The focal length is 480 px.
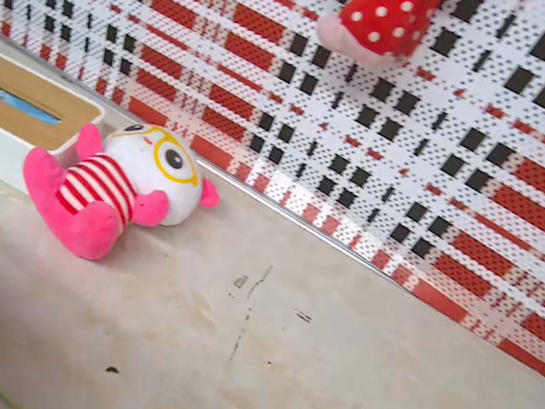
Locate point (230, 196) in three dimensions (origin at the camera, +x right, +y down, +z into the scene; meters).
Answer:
(-0.059, -0.007, 0.641)

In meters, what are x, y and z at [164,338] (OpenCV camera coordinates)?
(-0.102, 0.117, 0.434)

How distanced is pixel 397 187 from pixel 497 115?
0.125m

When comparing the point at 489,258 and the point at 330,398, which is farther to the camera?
the point at 489,258

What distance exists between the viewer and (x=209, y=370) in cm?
43.0

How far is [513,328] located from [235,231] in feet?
1.180

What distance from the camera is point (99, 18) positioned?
69.3cm

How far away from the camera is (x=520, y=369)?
0.623m

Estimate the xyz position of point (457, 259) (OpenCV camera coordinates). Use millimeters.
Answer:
(219, 69, 658)

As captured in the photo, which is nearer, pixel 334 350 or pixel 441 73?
pixel 334 350

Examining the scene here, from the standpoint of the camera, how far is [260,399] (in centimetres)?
43.2

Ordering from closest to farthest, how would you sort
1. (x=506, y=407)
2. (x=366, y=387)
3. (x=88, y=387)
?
(x=88, y=387), (x=366, y=387), (x=506, y=407)

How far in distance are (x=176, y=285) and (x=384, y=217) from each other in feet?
1.009

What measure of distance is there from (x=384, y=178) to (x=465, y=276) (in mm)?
152

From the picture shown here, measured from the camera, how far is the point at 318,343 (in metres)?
0.515

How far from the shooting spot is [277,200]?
718mm

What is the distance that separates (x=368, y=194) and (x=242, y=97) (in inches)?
8.00

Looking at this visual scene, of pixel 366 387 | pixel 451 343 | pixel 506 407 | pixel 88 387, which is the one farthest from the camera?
pixel 451 343

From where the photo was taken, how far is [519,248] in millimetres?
626

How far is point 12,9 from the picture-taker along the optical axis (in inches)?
28.82

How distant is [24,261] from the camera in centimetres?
42.5

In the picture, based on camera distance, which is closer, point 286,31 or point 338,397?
point 338,397

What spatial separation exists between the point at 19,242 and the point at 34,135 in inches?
4.12
